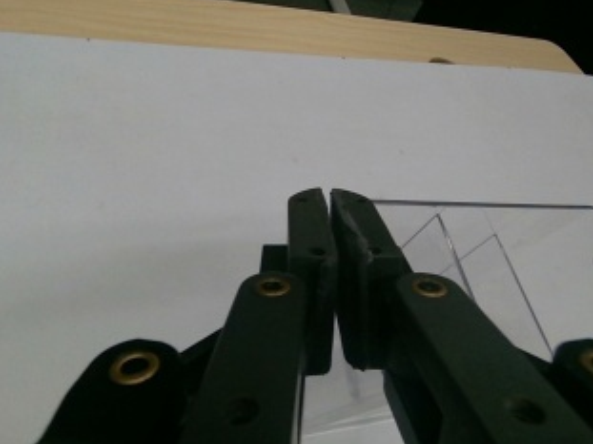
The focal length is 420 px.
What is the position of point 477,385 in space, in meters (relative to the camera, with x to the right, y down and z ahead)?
(0.023, 0.021, 0.053)

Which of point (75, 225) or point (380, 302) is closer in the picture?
point (380, 302)

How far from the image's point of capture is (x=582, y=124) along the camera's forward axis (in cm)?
42.5

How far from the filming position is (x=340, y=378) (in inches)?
8.20

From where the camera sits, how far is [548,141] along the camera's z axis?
15.17 inches

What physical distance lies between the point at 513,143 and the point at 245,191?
0.257 meters

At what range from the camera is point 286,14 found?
402 mm

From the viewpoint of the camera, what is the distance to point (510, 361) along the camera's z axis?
5.7 cm

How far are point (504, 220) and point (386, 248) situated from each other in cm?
26.0

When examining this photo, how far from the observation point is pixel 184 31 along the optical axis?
34.3 cm

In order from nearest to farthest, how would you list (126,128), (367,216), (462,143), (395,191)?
(367,216) → (126,128) → (395,191) → (462,143)

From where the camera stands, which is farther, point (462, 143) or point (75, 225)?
point (462, 143)

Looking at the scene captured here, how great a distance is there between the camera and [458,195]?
1.007 ft

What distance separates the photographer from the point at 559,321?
0.891 ft

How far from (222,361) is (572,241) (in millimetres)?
347

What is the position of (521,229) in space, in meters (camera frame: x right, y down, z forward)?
(0.169, 0.006, 0.308)

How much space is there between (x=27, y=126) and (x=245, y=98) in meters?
0.134

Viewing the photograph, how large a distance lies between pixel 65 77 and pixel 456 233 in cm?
27.3

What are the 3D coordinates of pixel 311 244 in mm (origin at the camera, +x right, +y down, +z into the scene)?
(3, 5, 88)

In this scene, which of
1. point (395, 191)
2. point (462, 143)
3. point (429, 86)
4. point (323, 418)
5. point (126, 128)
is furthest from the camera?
point (429, 86)

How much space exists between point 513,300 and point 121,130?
269 mm

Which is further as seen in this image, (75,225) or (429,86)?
(429,86)

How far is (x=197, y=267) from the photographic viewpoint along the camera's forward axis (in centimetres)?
21.7
